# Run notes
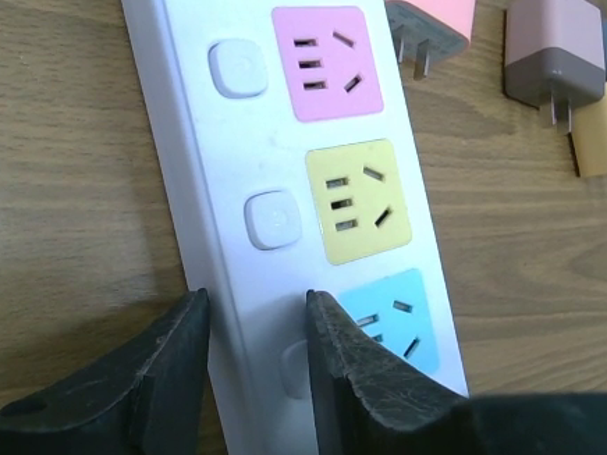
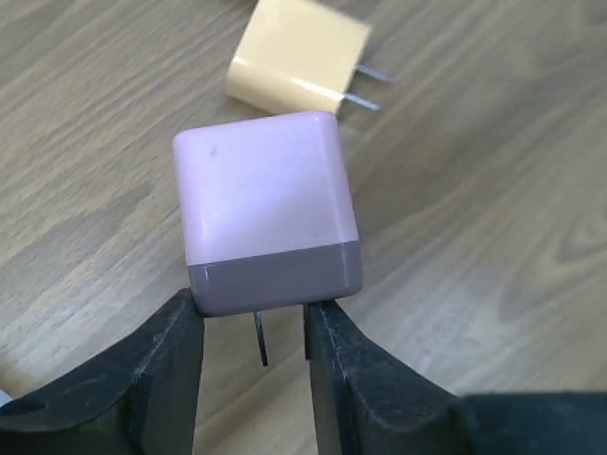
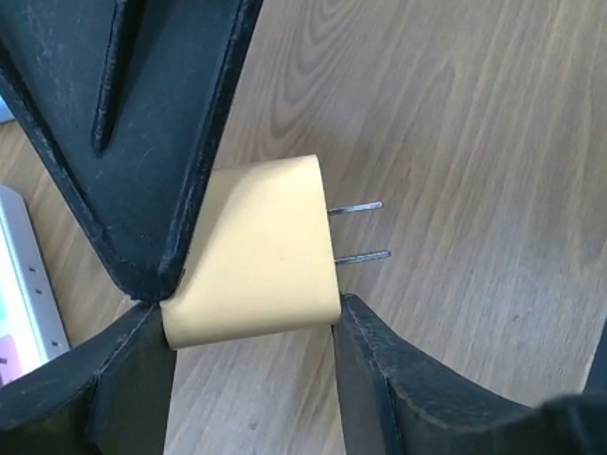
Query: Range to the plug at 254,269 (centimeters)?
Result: 13.0
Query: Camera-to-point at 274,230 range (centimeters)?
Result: 13.1
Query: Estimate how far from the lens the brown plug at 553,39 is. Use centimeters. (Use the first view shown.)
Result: 23.5
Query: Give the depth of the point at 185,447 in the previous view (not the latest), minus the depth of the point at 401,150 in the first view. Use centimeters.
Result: -5.3
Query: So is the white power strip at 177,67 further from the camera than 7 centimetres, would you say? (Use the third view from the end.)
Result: Yep
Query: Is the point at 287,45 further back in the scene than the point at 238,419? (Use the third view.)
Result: Yep
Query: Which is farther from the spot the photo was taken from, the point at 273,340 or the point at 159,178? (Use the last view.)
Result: point at 273,340
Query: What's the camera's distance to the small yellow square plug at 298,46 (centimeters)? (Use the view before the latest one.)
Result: 19.6
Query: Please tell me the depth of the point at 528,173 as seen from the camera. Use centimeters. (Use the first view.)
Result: 25.8
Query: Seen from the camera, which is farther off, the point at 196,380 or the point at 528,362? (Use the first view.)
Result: point at 528,362
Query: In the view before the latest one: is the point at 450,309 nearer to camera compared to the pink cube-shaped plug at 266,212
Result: Nope
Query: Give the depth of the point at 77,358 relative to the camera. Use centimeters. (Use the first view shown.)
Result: 14.4
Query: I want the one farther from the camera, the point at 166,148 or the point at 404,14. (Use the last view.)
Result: point at 404,14
